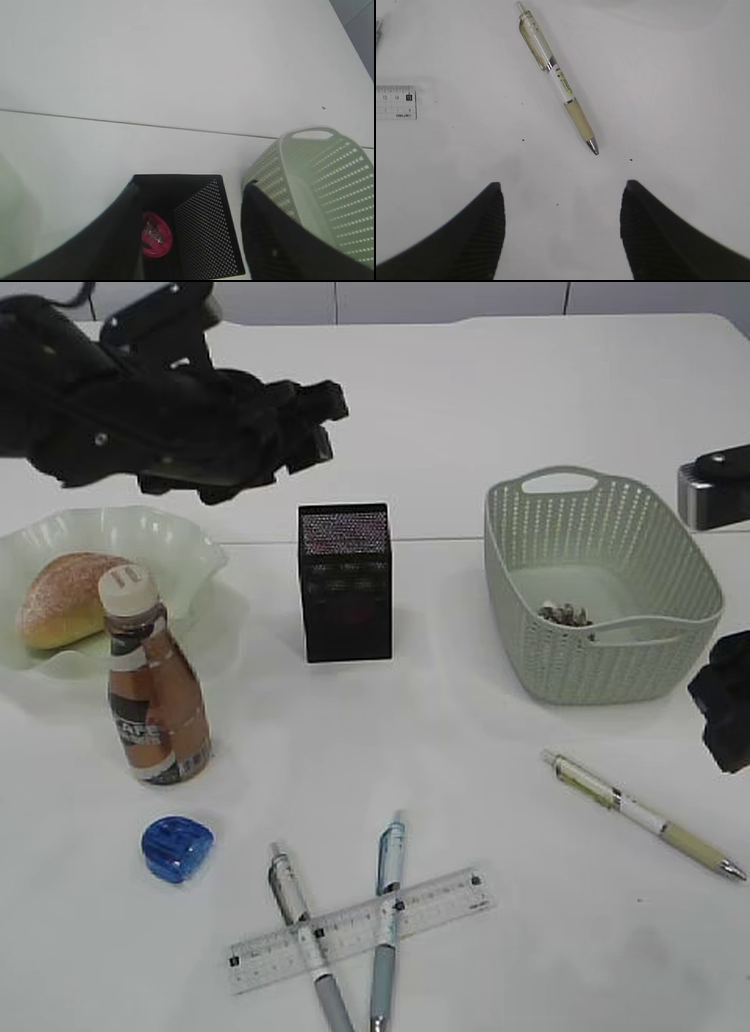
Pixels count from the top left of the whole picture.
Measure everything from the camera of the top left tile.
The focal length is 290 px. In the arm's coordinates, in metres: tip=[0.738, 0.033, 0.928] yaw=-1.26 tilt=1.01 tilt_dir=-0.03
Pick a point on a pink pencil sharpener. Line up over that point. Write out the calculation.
Pink pencil sharpener: pixel (156, 235)
Going straight down, the gripper lands at: (93, 259)
Offset right in the image ≈ 0.049 m
Offset up in the image ≈ 0.021 m
Image right, in the arm's axes = (cos(yaw), sin(yaw)) = (cos(-1.26), sin(-1.26)) = (0.306, -0.952)
Image up, in the arm's axes = (-sin(yaw), cos(yaw)) = (0.952, 0.306)
Move = offset right · image right + offset up · image up = 0.049 · (0.306, -0.952) + 0.021 · (0.952, 0.306) = (0.035, -0.040) m
New position = tip + move = (0.738, 0.033) + (0.035, -0.040) = (0.773, -0.007) m
Length of the move = √(0.035² + (-0.040)²) = 0.053 m
Lined up already (within 0.02 m)? 0.053 ≥ 0.02, so no
